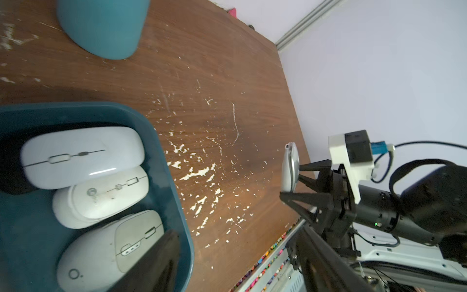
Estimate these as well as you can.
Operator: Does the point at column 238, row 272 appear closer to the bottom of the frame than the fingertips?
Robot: Yes.
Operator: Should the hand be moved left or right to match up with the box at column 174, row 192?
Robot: Left, that's it.
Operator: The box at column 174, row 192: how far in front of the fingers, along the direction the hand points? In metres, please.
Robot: Looks like 0.110 m.
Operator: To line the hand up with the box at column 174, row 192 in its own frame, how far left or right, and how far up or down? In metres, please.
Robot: Go 0.083 m left and 0.069 m down.
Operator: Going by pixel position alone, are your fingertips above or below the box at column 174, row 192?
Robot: In the picture, the fingertips are below the box at column 174, row 192.
